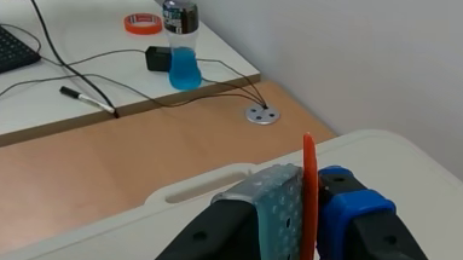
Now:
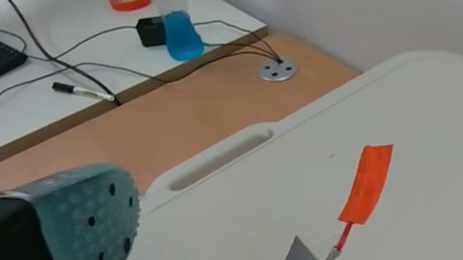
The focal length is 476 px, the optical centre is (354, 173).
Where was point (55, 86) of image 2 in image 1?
[62, 89]
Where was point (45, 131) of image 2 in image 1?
[46, 128]
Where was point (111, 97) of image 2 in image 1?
[112, 109]
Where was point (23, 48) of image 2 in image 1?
[38, 49]
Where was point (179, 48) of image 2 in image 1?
[180, 78]
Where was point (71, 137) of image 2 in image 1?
[69, 138]
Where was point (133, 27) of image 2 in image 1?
[143, 51]
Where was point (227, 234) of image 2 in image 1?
hidden
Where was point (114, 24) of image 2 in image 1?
[126, 46]
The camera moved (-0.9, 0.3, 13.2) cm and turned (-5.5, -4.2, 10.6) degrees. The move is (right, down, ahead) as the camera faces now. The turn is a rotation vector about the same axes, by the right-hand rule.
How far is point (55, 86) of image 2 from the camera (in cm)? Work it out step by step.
In image 1: (62, 89)
Lens distortion: too large to triangulate
Depth ≈ 87.1 cm
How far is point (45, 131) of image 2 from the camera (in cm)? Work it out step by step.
In image 1: (46, 128)
Lens distortion: too large to triangulate
Depth ≈ 79.7 cm
